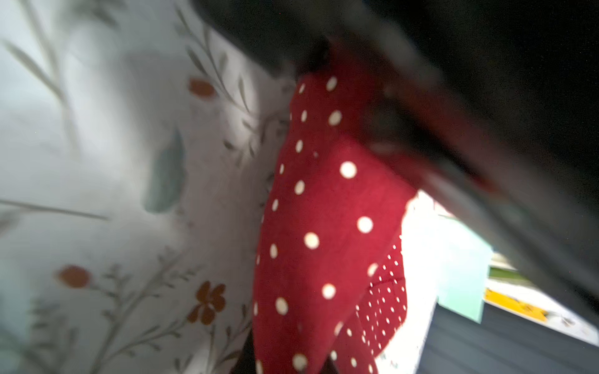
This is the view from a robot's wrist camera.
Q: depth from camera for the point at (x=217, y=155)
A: approx. 8.6 cm
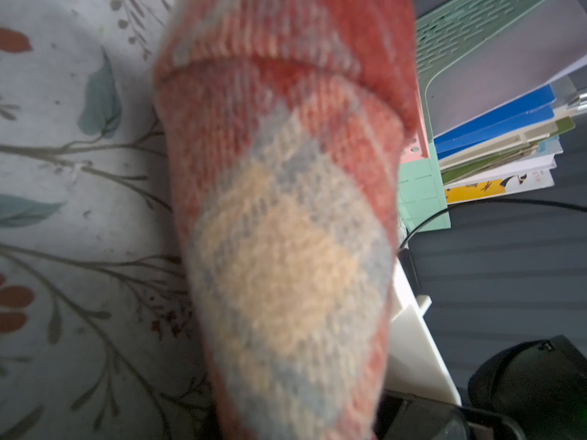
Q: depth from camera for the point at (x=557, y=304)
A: approx. 48.8 cm
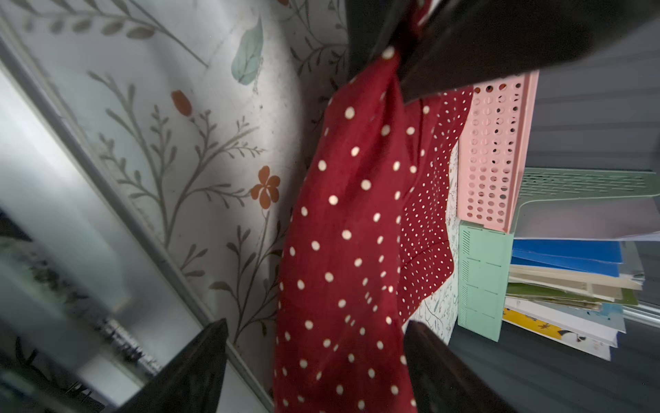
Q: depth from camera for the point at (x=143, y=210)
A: approx. 8.2 cm
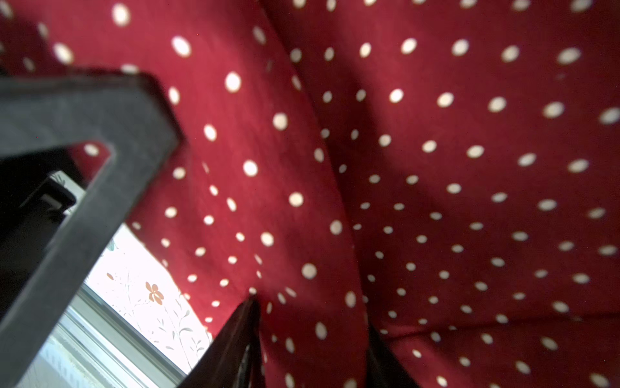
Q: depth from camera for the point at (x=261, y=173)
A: approx. 6.5 cm
